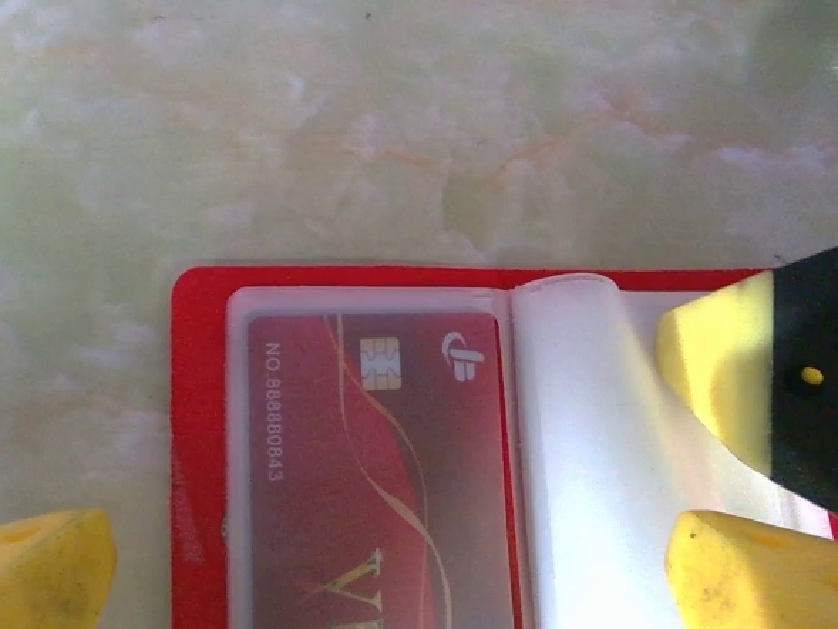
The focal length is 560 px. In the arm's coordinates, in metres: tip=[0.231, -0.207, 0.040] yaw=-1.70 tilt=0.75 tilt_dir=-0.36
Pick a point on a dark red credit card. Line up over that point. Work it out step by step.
Dark red credit card: pixel (377, 487)
Going straight down, the gripper lands at: (371, 496)
Offset right in the picture ≈ 0.001 m
Offset up in the picture ≈ 0.002 m
Picture right, in the arm's axes = (cos(yaw), sin(yaw)) = (cos(-1.70), sin(-1.70)) = (-0.129, -0.992)
Picture up, in the arm's axes = (-sin(yaw), cos(yaw)) = (0.992, -0.129)
Move = offset right * picture right + offset up * picture up = 0.001 * (-0.129, -0.992) + 0.002 * (0.992, -0.129) = (0.002, -0.001) m
Target = tip + move = (0.231, -0.207) + (0.002, -0.001) = (0.233, -0.208) m
Distance to move = sqrt(0.002^2 + (-0.001)^2) = 0.002 m
Lined up already (within 0.02 m)? 0.002 < 0.02, so yes
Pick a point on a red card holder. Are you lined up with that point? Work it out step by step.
Red card holder: pixel (198, 458)
Going straight down, the gripper lands at: (371, 496)
Offset right in the picture ≈ -0.035 m
Offset up in the picture ≈ 0.008 m
Picture right, in the arm's axes = (cos(yaw), sin(yaw)) = (cos(-1.70), sin(-1.70)) = (-0.129, -0.992)
Picture up, in the arm's axes = (-sin(yaw), cos(yaw)) = (0.992, -0.129)
Move = offset right * picture right + offset up * picture up = -0.035 * (-0.129, -0.992) + 0.008 * (0.992, -0.129) = (0.012, 0.034) m
Target = tip + move = (0.231, -0.207) + (0.012, 0.034) = (0.243, -0.173) m
Distance to move = sqrt(0.012^2 + 0.034^2) = 0.036 m
Lined up (within 0.02 m)? 0.036 >= 0.02, so no
